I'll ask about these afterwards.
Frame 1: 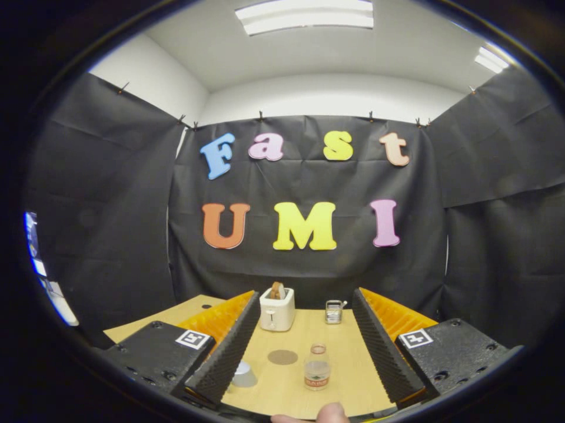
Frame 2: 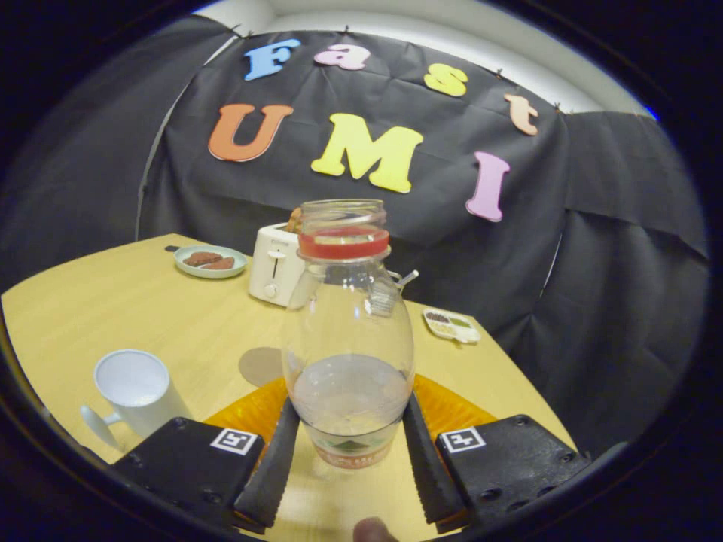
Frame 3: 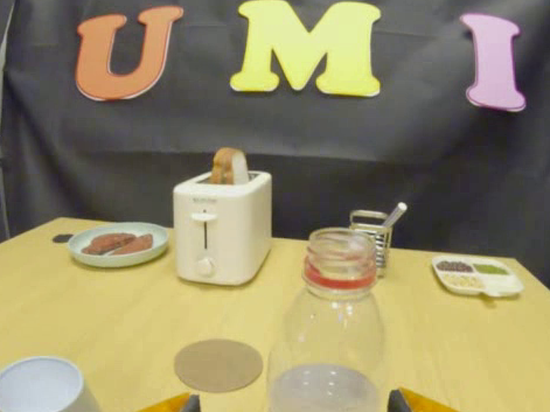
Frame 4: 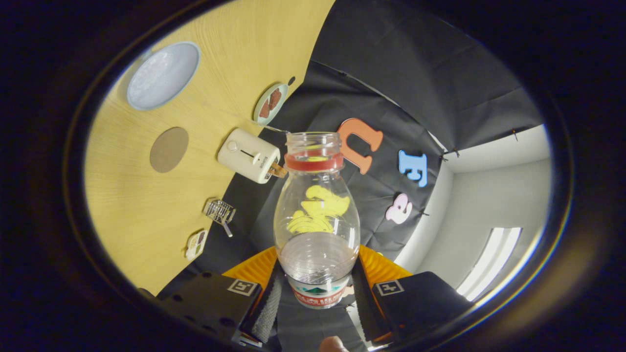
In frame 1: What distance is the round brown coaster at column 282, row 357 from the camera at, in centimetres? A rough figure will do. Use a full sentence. As far as I can tell, the round brown coaster at column 282, row 357 is 46 cm from the camera.
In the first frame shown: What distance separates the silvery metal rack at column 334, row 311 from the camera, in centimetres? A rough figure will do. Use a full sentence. From the lens, the silvery metal rack at column 334, row 311 is about 70 cm away.
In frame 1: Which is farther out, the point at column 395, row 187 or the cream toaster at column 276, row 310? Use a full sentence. Between the cream toaster at column 276, row 310 and the point at column 395, row 187, the one that lies farther from the camera is the point at column 395, row 187.
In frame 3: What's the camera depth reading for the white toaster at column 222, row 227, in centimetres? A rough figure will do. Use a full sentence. Relative to the camera, the white toaster at column 222, row 227 sits at a depth of 54 cm.
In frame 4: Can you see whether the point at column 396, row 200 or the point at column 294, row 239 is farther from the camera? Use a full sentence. Comparing how far the point at column 396, row 200 and the point at column 294, row 239 are from the camera, the farther is the point at column 396, row 200.
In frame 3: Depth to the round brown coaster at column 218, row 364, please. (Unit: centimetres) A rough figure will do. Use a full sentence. Looking through the camera, the round brown coaster at column 218, row 364 is about 37 cm away.
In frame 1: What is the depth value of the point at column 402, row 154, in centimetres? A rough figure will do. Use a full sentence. From where the picture was taken, the point at column 402, row 154 is about 111 cm away.
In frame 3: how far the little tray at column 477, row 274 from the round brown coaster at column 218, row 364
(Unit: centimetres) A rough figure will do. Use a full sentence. The estimated distance from the round brown coaster at column 218, row 364 to the little tray at column 477, row 274 is 45 cm.
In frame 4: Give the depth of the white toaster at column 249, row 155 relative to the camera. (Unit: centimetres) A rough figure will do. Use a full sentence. From the lens, the white toaster at column 249, row 155 is about 41 cm away.
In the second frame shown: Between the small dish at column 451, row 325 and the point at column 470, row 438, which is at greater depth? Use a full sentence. Comparing how far the small dish at column 451, row 325 and the point at column 470, row 438 are from the camera, the farther is the small dish at column 451, row 325.
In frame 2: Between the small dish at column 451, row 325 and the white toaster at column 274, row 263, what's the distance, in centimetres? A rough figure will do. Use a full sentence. distance from the small dish at column 451, row 325 to the white toaster at column 274, row 263 is roughly 44 cm
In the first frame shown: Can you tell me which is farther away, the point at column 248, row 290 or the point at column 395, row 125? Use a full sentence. Comparing the point at column 248, row 290 with the point at column 395, row 125, the object at greater depth is the point at column 395, row 125.
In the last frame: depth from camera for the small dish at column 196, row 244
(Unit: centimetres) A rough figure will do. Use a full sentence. The z-distance from the camera to the small dish at column 196, row 244 is 46 cm.
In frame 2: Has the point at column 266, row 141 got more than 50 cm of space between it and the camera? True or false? True
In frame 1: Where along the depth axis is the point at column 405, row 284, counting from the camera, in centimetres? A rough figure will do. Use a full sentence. The point at column 405, row 284 has a depth from the camera of 87 cm.
